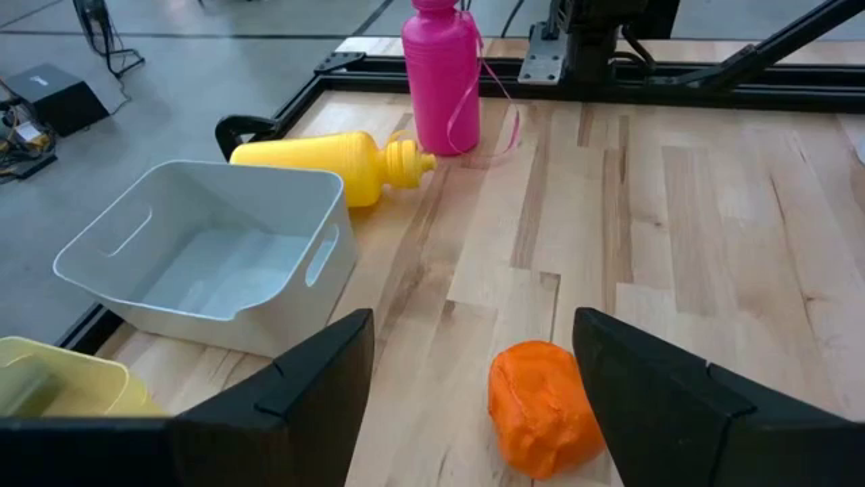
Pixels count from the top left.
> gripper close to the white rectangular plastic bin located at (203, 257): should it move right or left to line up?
left
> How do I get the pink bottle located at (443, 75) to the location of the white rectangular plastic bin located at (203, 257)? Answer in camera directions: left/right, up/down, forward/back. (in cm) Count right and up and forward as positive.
-22.9, -17.5, -0.3
